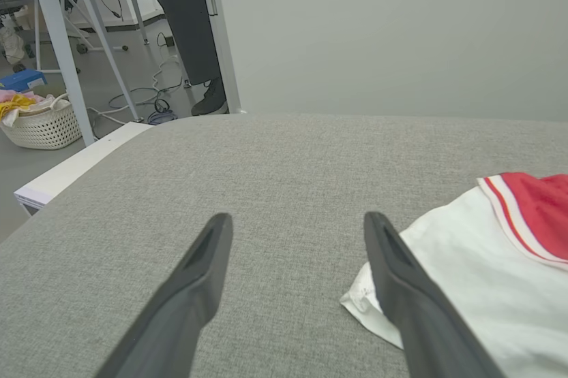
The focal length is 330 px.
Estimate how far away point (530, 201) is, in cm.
20.0
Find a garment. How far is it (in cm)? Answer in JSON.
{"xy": [546, 252], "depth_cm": 17.1}
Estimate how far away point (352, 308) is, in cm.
17.8
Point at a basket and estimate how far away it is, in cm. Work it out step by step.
Location: (43, 131)
Opposite edges: (35, 114), (46, 149)
Apparent size = √((46 - 35)² + (149 - 114)²) = 37 px
True size ≈ 12.0 cm
Distance = focal length × true size / apparent size = 330 × 12.0 / 37 = 107.0 cm
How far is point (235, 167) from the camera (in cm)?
30.2
